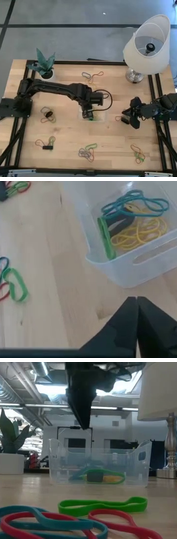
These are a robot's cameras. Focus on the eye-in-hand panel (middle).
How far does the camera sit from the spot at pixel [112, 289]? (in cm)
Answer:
Around 27.5 cm.
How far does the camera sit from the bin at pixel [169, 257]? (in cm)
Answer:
Around 22.7 cm.
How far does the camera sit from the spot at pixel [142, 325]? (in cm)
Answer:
Around 8.7 cm.
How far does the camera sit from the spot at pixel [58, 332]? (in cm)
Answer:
Around 27.9 cm.
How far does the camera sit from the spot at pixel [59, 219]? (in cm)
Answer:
Around 38.8 cm.
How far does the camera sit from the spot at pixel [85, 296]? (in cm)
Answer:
Around 28.7 cm.
